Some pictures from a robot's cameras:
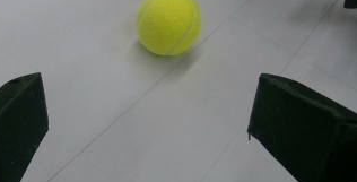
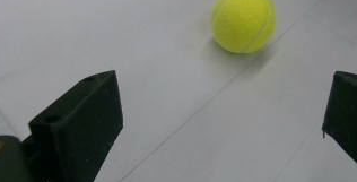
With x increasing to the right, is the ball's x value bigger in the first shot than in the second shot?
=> No
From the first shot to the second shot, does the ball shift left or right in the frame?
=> Right
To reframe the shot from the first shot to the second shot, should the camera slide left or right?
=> Left
